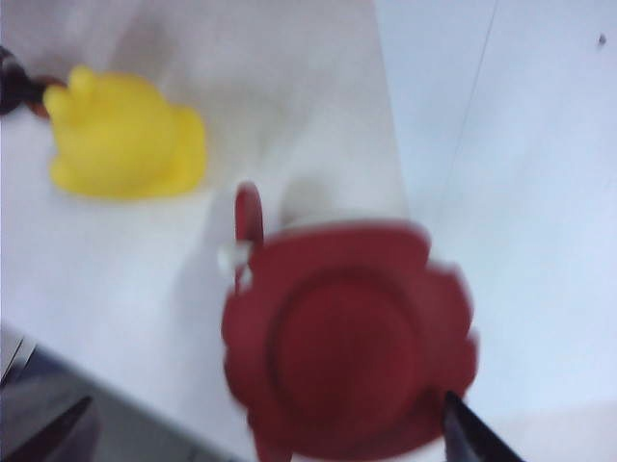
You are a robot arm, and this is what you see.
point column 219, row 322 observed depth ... 175 mm.
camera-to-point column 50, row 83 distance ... 163 mm.
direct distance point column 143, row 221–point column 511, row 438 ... 168 mm.
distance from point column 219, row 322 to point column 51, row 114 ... 94 mm.
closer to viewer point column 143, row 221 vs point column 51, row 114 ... Point column 51, row 114.
